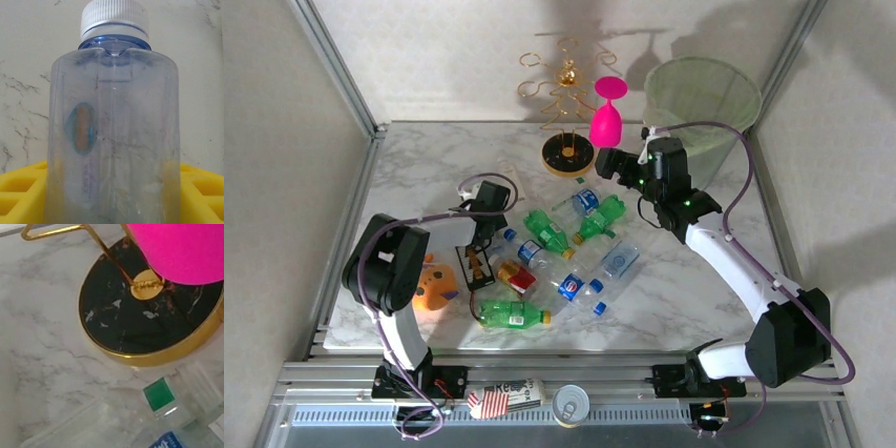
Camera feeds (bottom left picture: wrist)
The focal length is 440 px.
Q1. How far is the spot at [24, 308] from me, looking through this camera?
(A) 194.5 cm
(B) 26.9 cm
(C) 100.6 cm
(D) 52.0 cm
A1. D

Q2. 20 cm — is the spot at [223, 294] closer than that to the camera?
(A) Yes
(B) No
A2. B

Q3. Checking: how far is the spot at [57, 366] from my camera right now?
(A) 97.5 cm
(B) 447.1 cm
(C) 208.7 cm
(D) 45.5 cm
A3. D

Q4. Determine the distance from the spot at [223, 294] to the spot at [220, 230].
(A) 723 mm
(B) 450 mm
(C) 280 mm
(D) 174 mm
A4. D

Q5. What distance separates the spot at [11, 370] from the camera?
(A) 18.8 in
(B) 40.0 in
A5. A

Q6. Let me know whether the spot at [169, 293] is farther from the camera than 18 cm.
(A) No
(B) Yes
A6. B

